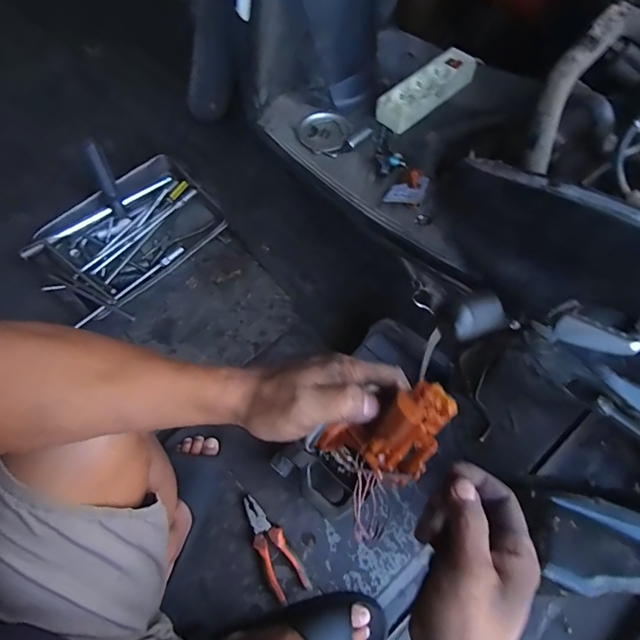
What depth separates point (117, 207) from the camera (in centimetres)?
84.1

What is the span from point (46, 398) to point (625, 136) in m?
0.552

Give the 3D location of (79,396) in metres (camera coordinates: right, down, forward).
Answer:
(-0.169, 0.054, 0.286)

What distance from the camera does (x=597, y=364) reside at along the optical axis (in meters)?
0.465

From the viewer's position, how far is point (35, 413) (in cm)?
27.4

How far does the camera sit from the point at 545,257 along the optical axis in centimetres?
42.4

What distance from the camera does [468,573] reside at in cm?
25.0

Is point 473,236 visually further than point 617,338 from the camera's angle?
Yes

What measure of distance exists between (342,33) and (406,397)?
2.009ft

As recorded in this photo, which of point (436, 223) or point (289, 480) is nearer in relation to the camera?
point (436, 223)

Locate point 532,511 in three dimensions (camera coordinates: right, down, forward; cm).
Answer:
(27.5, 24.7, 52.7)

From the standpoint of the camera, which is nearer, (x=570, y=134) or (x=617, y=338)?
(x=617, y=338)

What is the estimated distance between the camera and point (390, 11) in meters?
0.720

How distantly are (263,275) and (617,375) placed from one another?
620mm

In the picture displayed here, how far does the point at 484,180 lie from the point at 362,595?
0.643m

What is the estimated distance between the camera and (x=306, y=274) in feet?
2.877

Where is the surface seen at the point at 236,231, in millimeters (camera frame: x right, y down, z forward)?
(-179, -189, 875)

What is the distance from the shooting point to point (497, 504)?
0.937 ft

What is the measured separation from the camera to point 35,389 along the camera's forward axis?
271 mm

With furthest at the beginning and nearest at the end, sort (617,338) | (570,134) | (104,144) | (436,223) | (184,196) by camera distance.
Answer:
(104,144), (184,196), (436,223), (570,134), (617,338)

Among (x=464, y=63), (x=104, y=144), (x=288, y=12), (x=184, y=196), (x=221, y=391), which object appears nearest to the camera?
(x=221, y=391)

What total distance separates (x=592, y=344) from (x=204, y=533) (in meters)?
0.633

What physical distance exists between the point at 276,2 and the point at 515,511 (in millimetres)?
668
